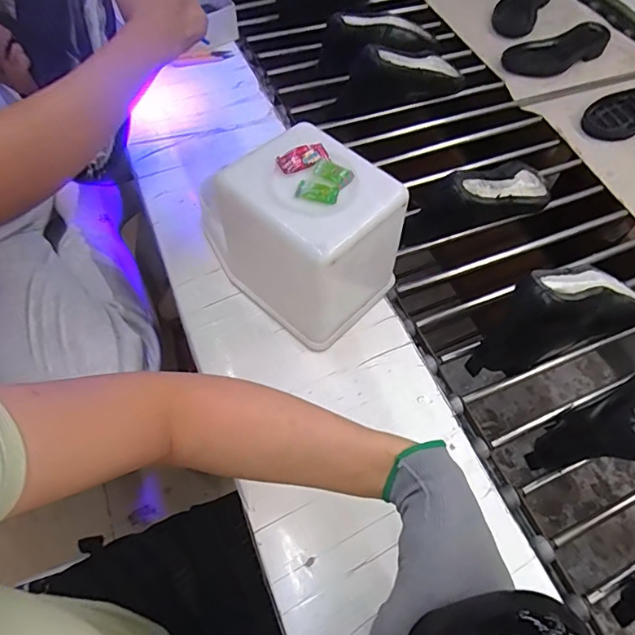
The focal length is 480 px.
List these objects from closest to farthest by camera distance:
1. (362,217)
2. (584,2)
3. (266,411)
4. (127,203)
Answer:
(266,411), (362,217), (127,203), (584,2)

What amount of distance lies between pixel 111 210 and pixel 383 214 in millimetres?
598

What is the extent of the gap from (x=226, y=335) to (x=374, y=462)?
291 mm

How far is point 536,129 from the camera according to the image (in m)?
0.819

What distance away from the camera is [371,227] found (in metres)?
0.438

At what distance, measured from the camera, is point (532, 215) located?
27.67 inches

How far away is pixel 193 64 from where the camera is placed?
84.4cm

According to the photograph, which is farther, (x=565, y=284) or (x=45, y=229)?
(x=45, y=229)

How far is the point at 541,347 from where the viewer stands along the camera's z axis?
56.1 cm

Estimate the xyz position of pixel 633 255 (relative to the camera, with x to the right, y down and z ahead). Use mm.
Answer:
(473, -92, 679)

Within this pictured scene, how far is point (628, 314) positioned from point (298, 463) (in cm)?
47.1

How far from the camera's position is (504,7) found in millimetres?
1036

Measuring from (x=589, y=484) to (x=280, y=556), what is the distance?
1.568 ft

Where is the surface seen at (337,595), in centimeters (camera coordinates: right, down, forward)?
(1.9, 24.4, 42.1)

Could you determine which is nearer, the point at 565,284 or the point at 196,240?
the point at 565,284

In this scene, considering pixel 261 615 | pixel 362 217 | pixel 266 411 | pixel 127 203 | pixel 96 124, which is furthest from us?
pixel 127 203

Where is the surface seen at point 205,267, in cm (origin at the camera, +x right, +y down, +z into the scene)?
(-13.4, -6.1, 59.8)

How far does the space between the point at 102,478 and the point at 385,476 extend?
178mm

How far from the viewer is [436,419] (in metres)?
0.499

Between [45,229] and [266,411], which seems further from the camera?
[45,229]

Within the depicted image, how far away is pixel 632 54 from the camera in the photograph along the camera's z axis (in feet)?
3.086

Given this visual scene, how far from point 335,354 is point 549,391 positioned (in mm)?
411

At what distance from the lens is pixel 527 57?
921 millimetres
